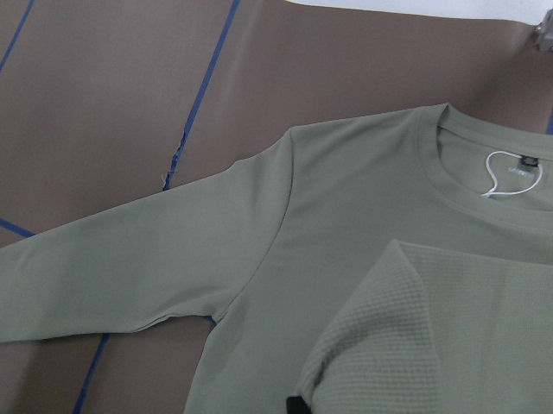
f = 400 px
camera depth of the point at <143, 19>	588 mm
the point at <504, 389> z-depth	262 mm
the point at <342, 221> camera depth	426 mm
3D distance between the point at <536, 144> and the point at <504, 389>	240 mm
